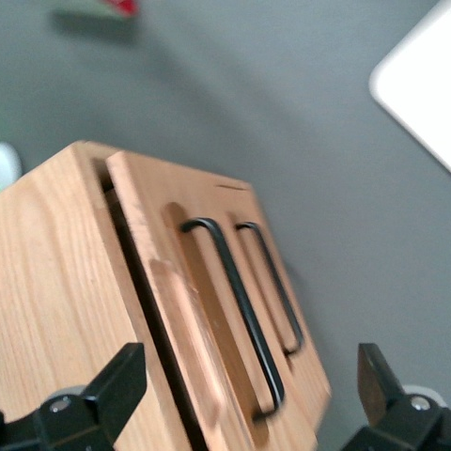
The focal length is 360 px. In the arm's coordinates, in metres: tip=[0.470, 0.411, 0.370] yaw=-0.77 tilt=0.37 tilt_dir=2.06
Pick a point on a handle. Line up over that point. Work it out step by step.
Handle: pixel (260, 347)
Spot straight below the gripper: (359, 257)
Offset right in the image ≈ -0.040 m
Offset up in the image ≈ -0.040 m
Image right, in the arm's axes = (cos(yaw), sin(yaw)) = (cos(-0.77), sin(-0.77)) = (0.718, -0.696)
Image up, in the arm's axes = (-sin(yaw), cos(yaw)) = (0.696, 0.718)
Move = offset right · image right + offset up · image up = -0.040 · (0.718, -0.696) + (-0.040) · (0.696, 0.718) = (-0.057, -0.001) m
Goal = tip + move = (0.470, 0.411) + (-0.057, -0.001) = (0.413, 0.410) m
Length of the move = √((-0.057)² + (-0.001)²) = 0.057 m
Already lined up (within 0.02 m)? 0.057 ≥ 0.02, so no
